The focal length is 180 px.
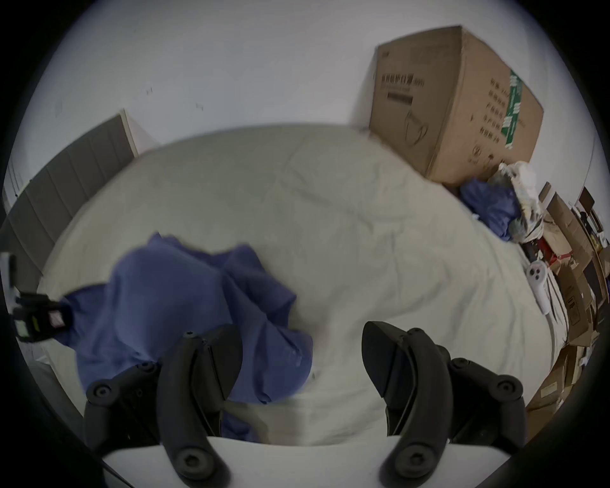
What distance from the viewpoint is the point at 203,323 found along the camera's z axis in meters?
0.159

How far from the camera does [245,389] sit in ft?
0.403

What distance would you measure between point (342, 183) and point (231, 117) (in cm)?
83.6

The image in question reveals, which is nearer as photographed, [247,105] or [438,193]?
[438,193]

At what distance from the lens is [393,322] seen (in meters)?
0.178

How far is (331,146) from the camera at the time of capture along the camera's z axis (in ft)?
1.725

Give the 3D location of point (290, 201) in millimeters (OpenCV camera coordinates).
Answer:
(-26, -78, 318)

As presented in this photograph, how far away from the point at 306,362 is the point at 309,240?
162 mm

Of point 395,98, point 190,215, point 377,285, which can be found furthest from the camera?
point 395,98

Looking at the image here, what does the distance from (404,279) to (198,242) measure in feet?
1.004

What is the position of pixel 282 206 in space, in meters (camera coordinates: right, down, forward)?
(-0.039, -0.067, 0.309)

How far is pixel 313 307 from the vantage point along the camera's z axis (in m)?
0.192

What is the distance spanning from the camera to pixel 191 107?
2.223 feet

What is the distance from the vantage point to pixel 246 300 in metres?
0.182

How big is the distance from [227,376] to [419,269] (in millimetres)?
256

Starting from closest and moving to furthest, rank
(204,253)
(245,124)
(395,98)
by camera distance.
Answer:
(204,253) < (395,98) < (245,124)

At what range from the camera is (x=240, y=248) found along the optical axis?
0.229 m

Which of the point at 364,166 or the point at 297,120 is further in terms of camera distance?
the point at 297,120

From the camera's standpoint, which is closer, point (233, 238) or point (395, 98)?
point (233, 238)

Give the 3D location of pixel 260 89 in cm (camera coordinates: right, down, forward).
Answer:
(-22.5, -78.1, 66.9)

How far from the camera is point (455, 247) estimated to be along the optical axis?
0.826ft

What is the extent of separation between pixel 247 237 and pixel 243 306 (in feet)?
0.375

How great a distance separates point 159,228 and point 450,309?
0.498 metres
